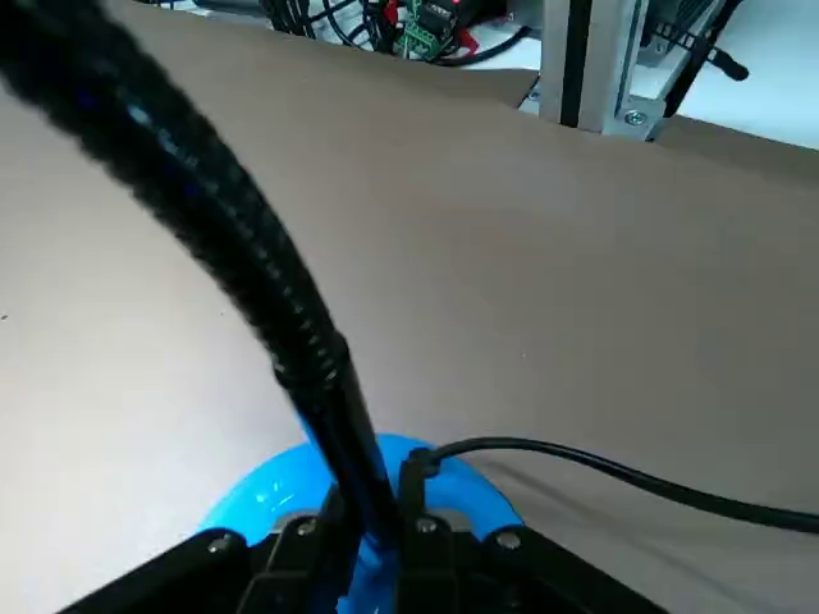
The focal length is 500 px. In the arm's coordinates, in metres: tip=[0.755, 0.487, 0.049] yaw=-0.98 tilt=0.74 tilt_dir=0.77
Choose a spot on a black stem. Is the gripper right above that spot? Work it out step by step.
Black stem: pixel (230, 243)
Going straight down, the gripper lands at: (384, 482)
Gap right in the image ≈ 0.009 m (measured parallel to the ground, though from here the point appears left of the landing spot)
Gap up in the image ≈ -0.007 m (measured parallel to the ground, though from here the point appears above the landing spot)
Image right, in the arm's axes = (cos(yaw), sin(yaw)) = (cos(-0.98), sin(-0.98)) = (0.557, -0.830)
Image up, in the arm's axes = (-sin(yaw), cos(yaw)) = (0.830, 0.557)
Move = gap right * image right + gap up * image up = 0.009 * (0.557, -0.830) + (-0.007) * (0.830, 0.557) = (-0.001, -0.011) m
Target = tip + move = (0.755, 0.487) + (-0.001, -0.011) = (0.754, 0.476) m
Distance to move = sqrt((-0.001)^2 + (-0.011)^2) = 0.011 m
Lined up (within 0.02 m)? 0.011 < 0.02, so yes
